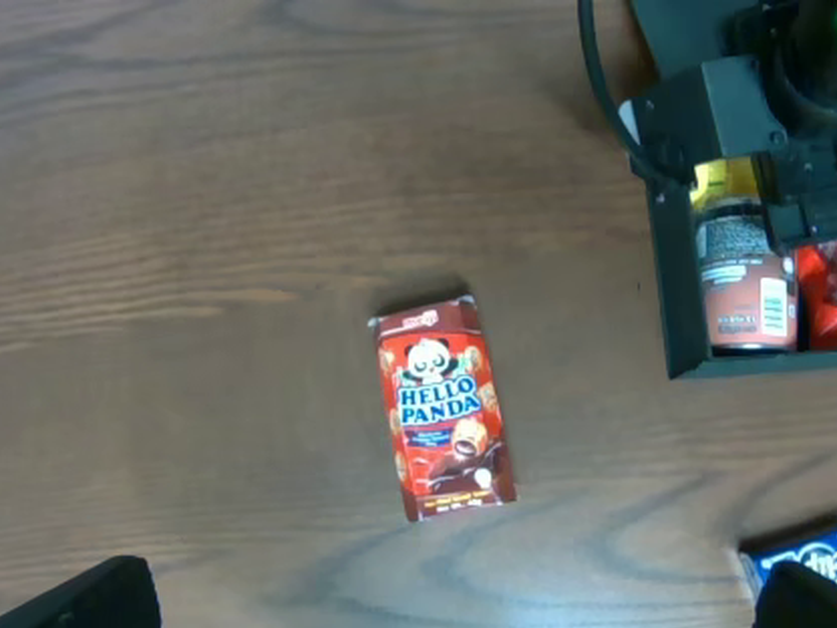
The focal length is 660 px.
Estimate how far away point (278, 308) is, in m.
0.510
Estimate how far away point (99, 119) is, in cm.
54.8
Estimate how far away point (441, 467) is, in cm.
44.1
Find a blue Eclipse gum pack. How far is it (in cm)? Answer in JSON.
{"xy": [835, 552], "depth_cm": 43.2}
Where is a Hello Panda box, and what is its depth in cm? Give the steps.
Location: (433, 353)
Edges: (422, 306), (460, 508)
Apparent size = sqrt((460 - 422)^2 + (508 - 306)^2) = 206 px
Real size ≈ 14.0 cm
Depth = focal length * real size / apparent size = 660 * 14.0 / 206 = 44.9 cm
